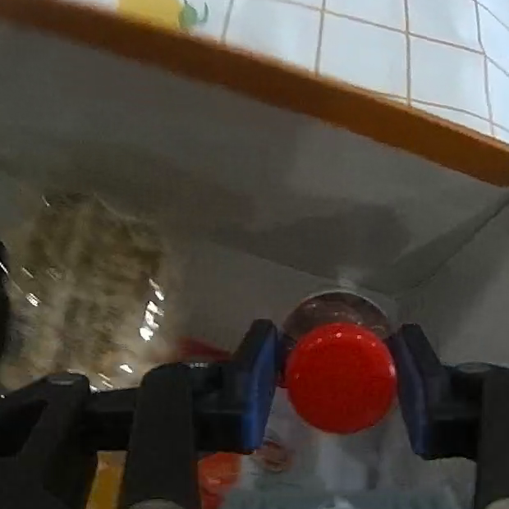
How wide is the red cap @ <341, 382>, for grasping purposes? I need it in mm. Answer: 20 mm.
